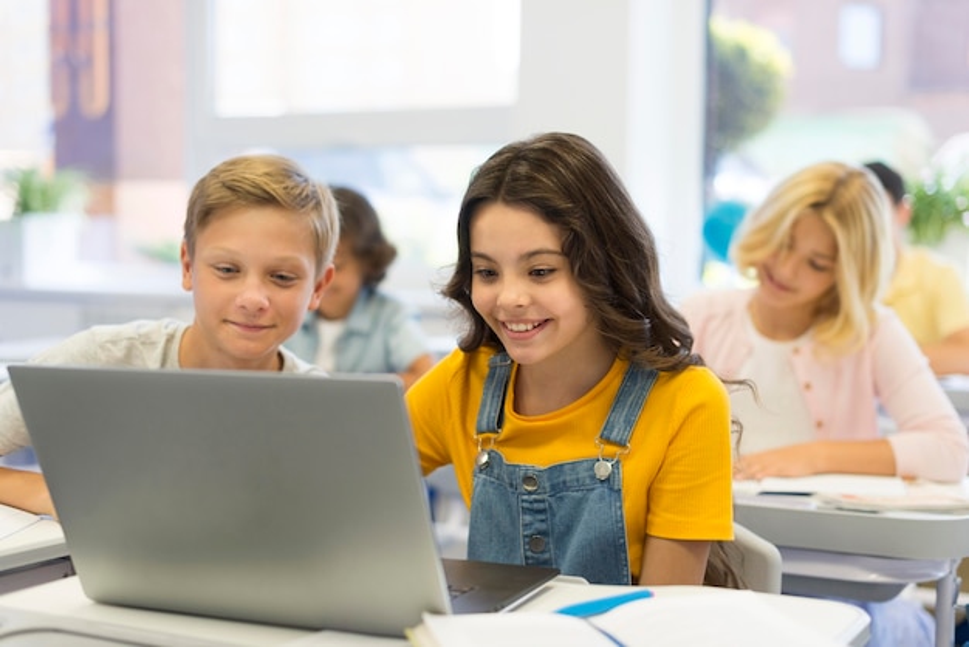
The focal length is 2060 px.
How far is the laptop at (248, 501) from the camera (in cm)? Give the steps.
Opposite edges: (68, 553), (551, 570)
Actual size parallel to the image plane ≈ 34.6 cm
Apparent size = √((551 - 68)² + (570 - 553)²) = 483 px
Depth = focal length × actual size / apparent size = 2060 × 34.6 / 483 = 147.6 cm
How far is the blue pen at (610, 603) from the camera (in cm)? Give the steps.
Opposite edges: (558, 614), (653, 593)
Actual size parallel to the image plane ≈ 7.3 cm
Apparent size = √((653 - 558)² + (614 - 593)²) = 97 px
Depth = focal length × actual size / apparent size = 2060 × 7.3 / 97 = 155.0 cm
